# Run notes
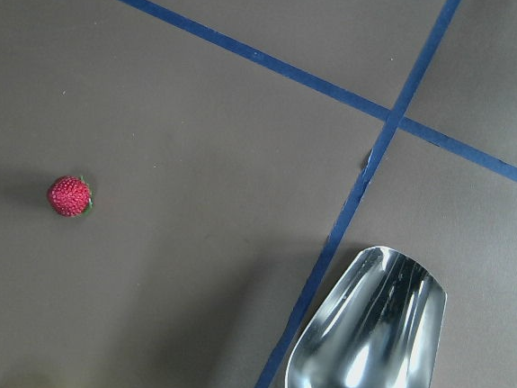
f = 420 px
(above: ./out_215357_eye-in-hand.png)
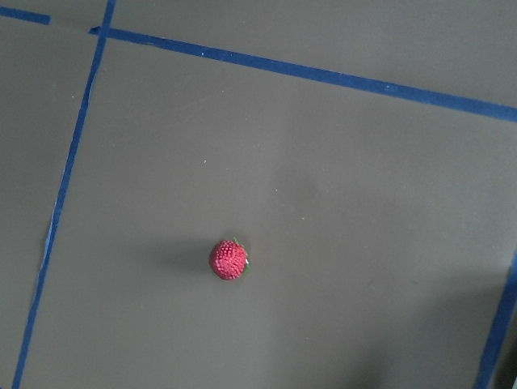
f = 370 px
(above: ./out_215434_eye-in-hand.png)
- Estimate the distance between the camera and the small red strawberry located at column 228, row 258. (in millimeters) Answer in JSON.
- {"answer_mm": 297}
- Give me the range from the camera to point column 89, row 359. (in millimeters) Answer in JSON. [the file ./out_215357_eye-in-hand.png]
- {"answer_mm": 340}
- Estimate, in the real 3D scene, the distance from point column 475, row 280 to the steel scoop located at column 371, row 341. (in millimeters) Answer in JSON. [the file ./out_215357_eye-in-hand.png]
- {"answer_mm": 94}
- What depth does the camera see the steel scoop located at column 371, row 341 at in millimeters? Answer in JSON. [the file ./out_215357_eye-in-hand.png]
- {"answer_mm": 302}
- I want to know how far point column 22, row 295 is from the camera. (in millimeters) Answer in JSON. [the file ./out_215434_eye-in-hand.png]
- {"answer_mm": 394}
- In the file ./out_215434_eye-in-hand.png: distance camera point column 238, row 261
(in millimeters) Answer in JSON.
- {"answer_mm": 301}
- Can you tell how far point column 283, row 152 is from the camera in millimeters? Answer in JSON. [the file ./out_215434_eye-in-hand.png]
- {"answer_mm": 314}
